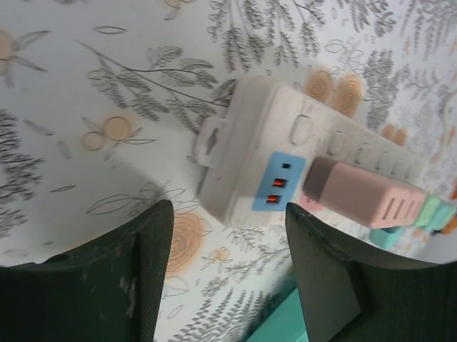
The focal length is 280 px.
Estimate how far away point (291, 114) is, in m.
0.140
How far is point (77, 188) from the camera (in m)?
0.119
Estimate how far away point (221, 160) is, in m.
0.149
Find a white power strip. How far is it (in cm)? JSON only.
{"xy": [273, 125], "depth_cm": 13.6}
